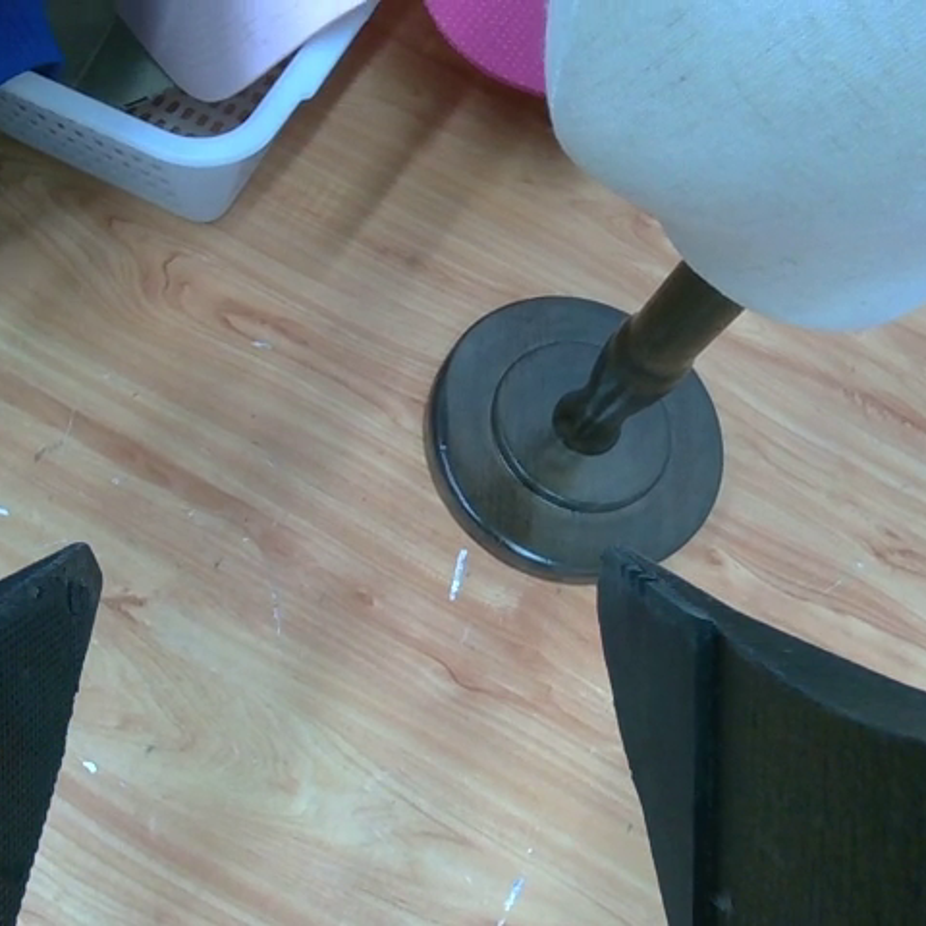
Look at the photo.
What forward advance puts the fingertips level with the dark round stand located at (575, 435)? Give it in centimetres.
18.7
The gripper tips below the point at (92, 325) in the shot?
yes
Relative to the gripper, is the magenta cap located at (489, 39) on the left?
no
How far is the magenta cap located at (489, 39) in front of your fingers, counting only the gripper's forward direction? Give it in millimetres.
350
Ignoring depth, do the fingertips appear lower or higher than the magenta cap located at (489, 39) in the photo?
lower
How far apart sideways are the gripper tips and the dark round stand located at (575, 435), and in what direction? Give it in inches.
right 3.9
